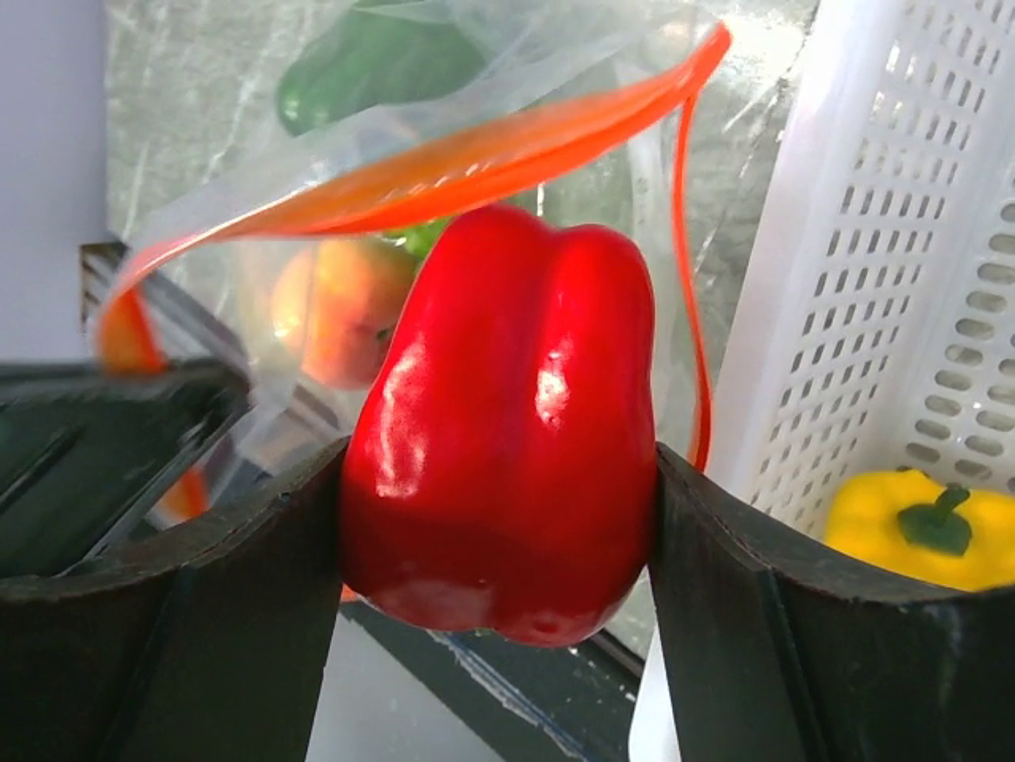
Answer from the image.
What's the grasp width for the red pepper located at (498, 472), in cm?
5.5cm.

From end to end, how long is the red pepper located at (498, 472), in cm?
7.7cm.

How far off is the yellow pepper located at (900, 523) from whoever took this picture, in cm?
19.7cm.

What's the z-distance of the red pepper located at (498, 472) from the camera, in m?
0.111m.

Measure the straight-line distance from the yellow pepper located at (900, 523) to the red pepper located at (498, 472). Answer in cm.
15.5cm.

